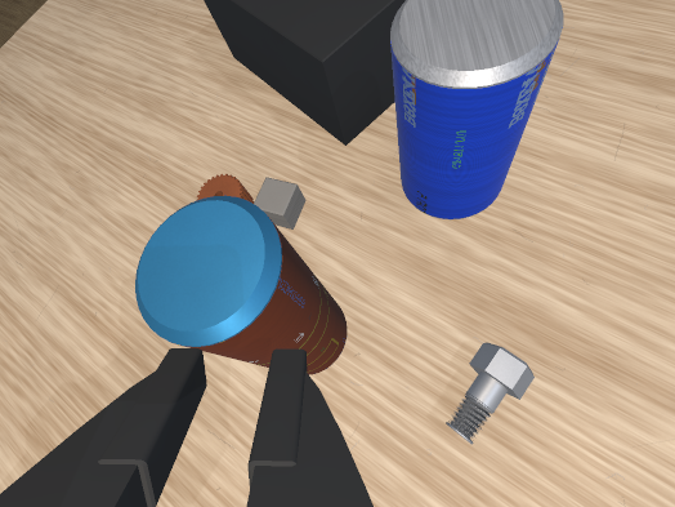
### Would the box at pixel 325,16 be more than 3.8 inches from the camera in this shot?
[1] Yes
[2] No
1

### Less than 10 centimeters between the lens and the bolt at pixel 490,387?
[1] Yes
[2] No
2

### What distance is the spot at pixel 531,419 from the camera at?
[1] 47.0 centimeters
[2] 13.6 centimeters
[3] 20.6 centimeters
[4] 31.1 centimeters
3

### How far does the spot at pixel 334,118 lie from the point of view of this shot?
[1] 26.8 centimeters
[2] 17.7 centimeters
1

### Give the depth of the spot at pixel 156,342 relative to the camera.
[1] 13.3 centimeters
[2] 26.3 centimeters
2

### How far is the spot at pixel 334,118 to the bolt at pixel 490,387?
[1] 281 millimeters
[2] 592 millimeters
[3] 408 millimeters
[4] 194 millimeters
4

